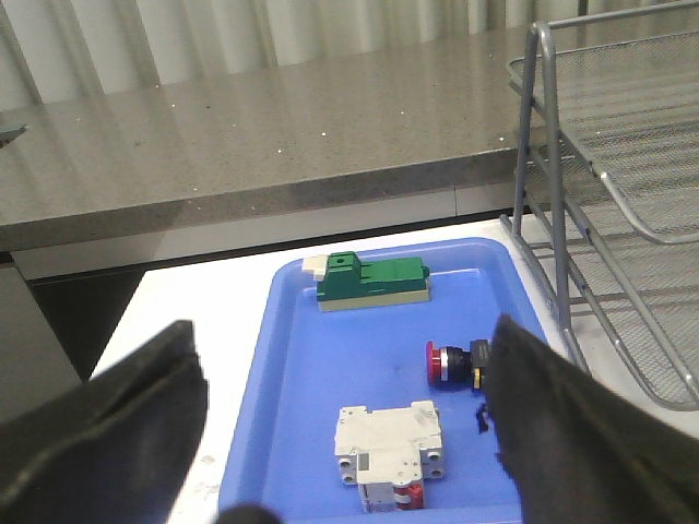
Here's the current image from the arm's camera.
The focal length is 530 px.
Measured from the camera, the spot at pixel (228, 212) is 68 cm away.
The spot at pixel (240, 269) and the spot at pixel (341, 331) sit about 20 cm from each other.
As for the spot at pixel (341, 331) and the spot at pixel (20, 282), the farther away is the spot at pixel (20, 282).
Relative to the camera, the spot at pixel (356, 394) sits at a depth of 47 cm.
